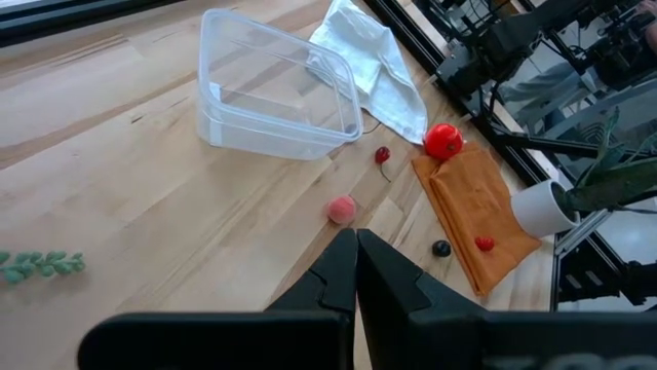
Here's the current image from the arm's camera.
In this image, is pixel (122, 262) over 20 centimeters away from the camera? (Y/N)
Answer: Y
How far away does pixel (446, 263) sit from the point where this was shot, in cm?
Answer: 47.5 centimeters
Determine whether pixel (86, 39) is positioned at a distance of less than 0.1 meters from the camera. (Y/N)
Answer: N
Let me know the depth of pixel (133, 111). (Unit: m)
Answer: 0.323 meters
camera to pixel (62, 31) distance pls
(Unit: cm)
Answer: 31.7 centimeters
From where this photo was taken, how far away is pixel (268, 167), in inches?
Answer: 15.0 inches
